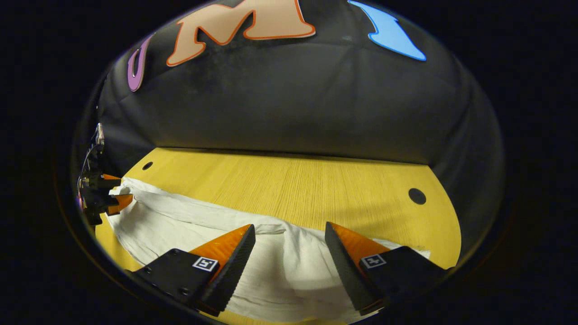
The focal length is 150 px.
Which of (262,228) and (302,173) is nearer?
(262,228)

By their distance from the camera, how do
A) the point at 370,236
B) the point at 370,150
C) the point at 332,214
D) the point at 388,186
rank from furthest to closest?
the point at 370,150
the point at 388,186
the point at 332,214
the point at 370,236

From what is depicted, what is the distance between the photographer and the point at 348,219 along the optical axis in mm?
207

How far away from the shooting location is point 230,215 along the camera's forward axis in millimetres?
224

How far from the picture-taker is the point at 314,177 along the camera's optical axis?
0.978ft

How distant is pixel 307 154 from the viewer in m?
0.360

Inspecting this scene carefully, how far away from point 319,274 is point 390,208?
0.584 feet

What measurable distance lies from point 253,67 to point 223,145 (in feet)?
0.805

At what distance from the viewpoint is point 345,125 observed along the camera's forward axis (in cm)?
27.6

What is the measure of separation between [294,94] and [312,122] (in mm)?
76

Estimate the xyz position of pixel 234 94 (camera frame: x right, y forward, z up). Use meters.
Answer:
(-0.119, 0.264, 0.178)

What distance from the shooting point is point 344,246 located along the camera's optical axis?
0.300 ft

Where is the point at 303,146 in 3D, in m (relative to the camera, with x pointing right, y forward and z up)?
(0.034, 0.332, 0.053)

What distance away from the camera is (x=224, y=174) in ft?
1.026

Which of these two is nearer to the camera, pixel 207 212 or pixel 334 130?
pixel 207 212

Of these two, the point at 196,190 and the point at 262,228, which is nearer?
the point at 262,228

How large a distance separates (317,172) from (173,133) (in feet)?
1.554

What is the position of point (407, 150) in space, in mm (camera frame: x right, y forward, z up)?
(306, 280, 46)

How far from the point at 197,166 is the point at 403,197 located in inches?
19.81

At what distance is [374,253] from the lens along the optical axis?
0.236ft

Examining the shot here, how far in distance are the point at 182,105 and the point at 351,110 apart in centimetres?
42.7

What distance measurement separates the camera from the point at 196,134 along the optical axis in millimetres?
352

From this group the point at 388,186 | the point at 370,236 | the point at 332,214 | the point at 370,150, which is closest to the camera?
the point at 370,236
